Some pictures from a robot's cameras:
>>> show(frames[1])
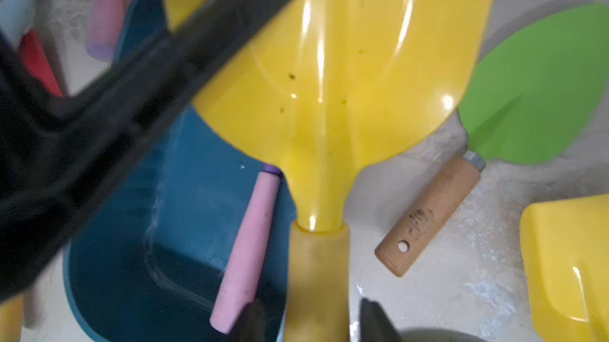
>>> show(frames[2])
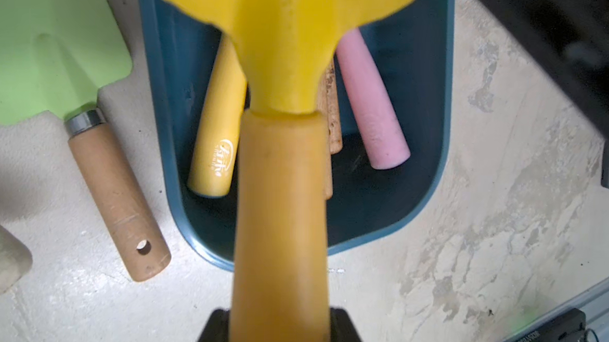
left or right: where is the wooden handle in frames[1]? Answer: Right
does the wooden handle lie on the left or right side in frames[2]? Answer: Left
